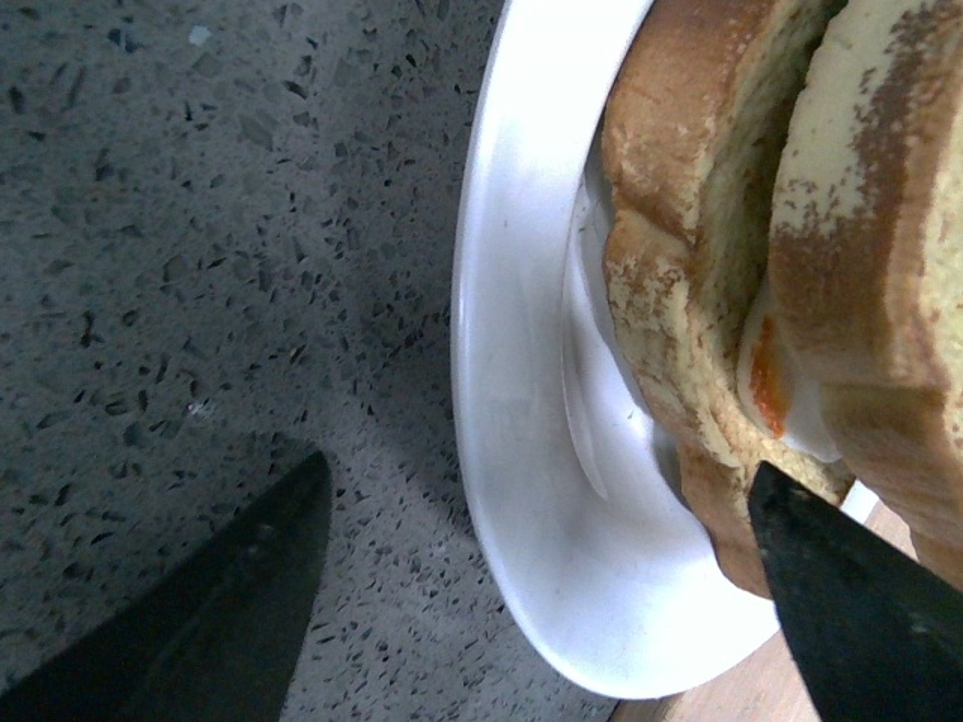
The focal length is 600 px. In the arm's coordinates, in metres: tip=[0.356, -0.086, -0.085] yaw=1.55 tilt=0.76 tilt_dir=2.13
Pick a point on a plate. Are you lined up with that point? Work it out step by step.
Plate: at (613, 585)
Where the gripper would land if lowered straight down: (541, 478)
Gap right in the image ≈ 0.020 m
Gap up in the image ≈ -0.025 m
Image right, in the arm's axes = (cos(yaw), sin(yaw)) = (cos(1.55), sin(1.55)) = (0.021, 1.000)
Image up, in the arm's axes = (-sin(yaw), cos(yaw)) = (-1.000, 0.021)
Move = gap right * image right + gap up * image up = 0.020 * (0.021, 1.000) + (-0.025) * (-1.000, 0.021) = (0.025, 0.019) m
Target = tip + move = (0.356, -0.086) + (0.025, 0.019) = (0.381, -0.067) m
Distance to move = sqrt(0.025^2 + 0.019^2) = 0.031 m
Lined up (within 0.02 m)? 0.031 >= 0.02, so no
